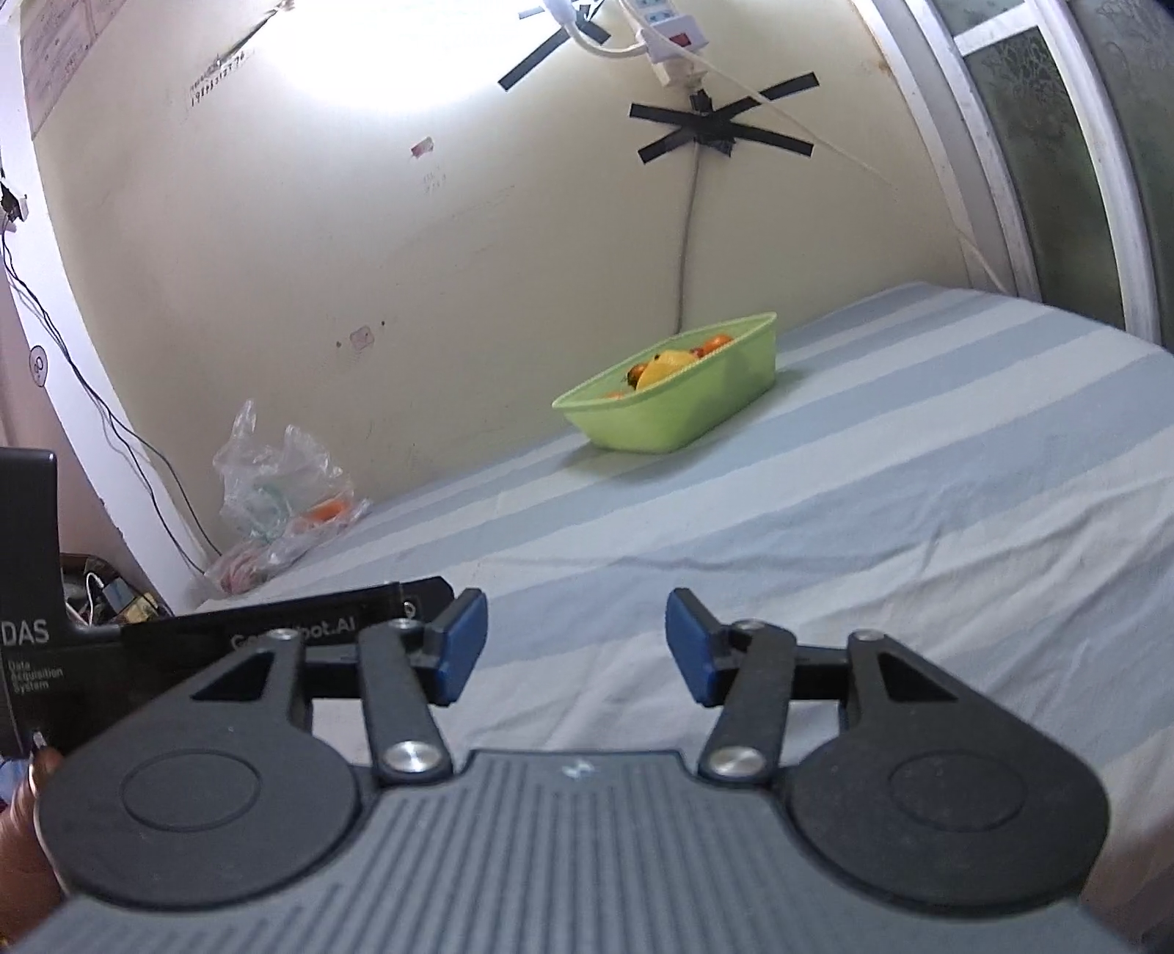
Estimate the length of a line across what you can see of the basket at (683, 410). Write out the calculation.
Actual size: about 17.8 cm
Edge pixels: (587, 438), (776, 338)
Size in the image = sqrt((776 - 587)^2 + (438 - 338)^2) = 214 px
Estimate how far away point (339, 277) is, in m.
0.608
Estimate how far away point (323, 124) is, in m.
0.529
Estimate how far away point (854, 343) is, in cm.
41.3
